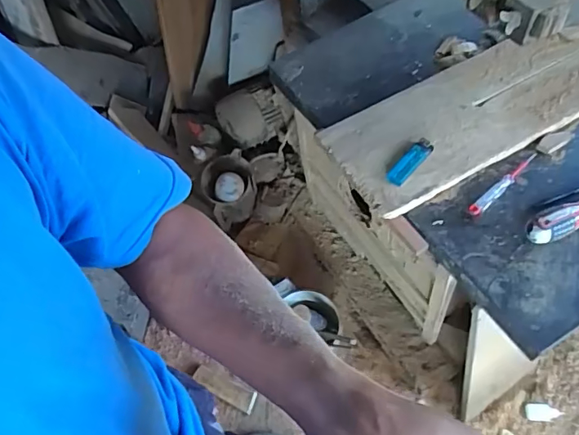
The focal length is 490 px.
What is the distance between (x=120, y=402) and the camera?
1.020 feet

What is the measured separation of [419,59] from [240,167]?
32.77 inches

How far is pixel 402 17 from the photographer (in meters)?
0.883

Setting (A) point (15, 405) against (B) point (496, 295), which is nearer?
(A) point (15, 405)

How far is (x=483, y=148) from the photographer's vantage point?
665 mm

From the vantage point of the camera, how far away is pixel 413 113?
70.9 centimetres

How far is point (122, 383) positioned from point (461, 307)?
113.7cm

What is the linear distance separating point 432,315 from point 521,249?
549 mm

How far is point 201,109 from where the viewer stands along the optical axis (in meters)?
2.008

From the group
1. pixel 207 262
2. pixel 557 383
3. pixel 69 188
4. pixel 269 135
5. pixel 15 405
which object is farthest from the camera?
pixel 269 135

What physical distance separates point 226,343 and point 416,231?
0.369m

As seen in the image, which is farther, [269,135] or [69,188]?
[269,135]

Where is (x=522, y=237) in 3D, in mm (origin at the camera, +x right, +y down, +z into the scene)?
(281, 25, 599)

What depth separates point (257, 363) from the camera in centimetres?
31.0

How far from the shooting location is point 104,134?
33.7 cm

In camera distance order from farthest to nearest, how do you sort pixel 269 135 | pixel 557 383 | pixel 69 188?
pixel 269 135 > pixel 557 383 > pixel 69 188

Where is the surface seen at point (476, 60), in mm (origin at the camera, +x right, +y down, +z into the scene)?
(289, -243, 772)

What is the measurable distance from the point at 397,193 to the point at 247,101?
1.120 meters

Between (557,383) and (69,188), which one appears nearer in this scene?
(69,188)

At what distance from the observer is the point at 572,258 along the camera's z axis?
1.908 feet

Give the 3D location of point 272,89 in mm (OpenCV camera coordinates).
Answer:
(-56, -410, 1586)

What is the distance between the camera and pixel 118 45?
2.312 meters

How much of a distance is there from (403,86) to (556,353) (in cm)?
100.1
